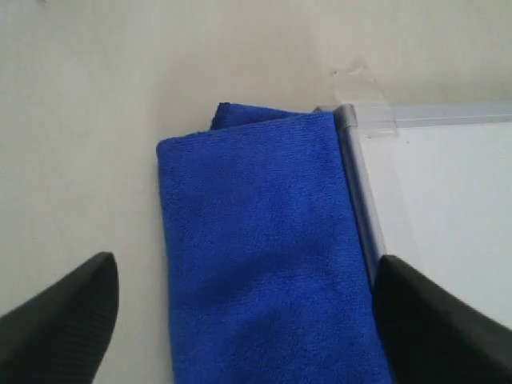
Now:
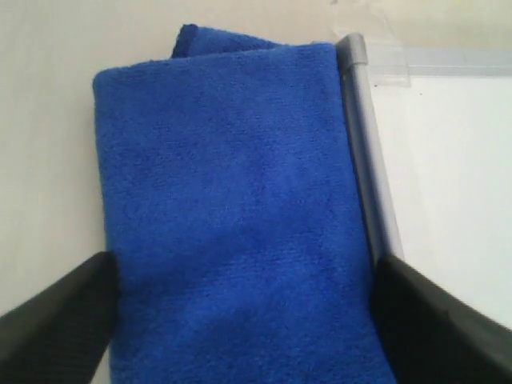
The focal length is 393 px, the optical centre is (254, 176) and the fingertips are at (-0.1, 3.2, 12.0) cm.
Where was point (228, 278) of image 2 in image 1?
[259, 290]
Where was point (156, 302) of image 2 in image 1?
[207, 309]
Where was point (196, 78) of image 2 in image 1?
[231, 144]
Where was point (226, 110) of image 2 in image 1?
[253, 165]
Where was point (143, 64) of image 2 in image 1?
[193, 135]
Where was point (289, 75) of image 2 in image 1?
[298, 137]
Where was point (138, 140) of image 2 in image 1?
[190, 189]
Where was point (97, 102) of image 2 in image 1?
[160, 162]
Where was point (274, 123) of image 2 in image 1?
[288, 173]
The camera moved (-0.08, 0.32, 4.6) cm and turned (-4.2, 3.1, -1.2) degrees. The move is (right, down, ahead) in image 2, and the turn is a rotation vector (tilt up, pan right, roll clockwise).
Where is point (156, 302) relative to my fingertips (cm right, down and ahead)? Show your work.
Same point in image 1: (207, 309)
Lens distortion: small
With the camera's turn undone = (207, 309) rotated by (4.2, -3.1, 1.2) degrees = (184, 277)
Parallax in x = 184 - 156 = 28 px
Pixels from centre = 184 - 254 = -70 px
Depth = (focal length * move right - pixels from centre * move ahead) / parallax = (393 * (-0.08) - (-70) * 4.6) / 28 = (-31.44 - (-322)) / 28 = 290.56 / 28 = 10.4 cm
Right of the camera = (x - centre x) * depth / focal length = (156 - 254) * 10.4 / 393 = -2.6 cm
Down from the camera = (y - centre y) * depth / focal length = (302 - 176) * 10.4 / 393 = 3.3 cm
Offset = (right, down, depth) - fingertips = (-2.6, 3.3, 10.4) - (-0.1, 3.2, 12.0) = (-2.5, 0.1, -1.6) cm
Between the fingers? maybe
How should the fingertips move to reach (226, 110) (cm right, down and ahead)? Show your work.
Same point in image 1: (253, 165)
Lens distortion: small
With the camera's turn undone = (253, 165) rotated by (4.2, -3.1, 1.2) degrees = (232, 136)
Parallax in y = 136 - 110 = 26 px
Pixels from centre = 136 - 176 = -40 px
Depth = (focal length * move down - pixels from centre * move ahead) / parallax = (393 * 0.32 - (-40) * 4.6) / 26 = (125.76 - (-184)) / 26 = 309.76 / 26 = 11.9 cm
Right of the camera = (x - centre x) * depth / focal length = (226 - 254) * 11.9 / 393 = -0.8 cm
Down from the camera = (y - centre y) * depth / focal length = (110 - 176) * 11.9 / 393 = -2.0 cm
Offset = (right, down, depth) - fingertips = (-0.8, -2.0, 11.9) - (-0.1, 3.2, 12.0) = (-0.7, -5.2, -0.1) cm
Between the fingers? no
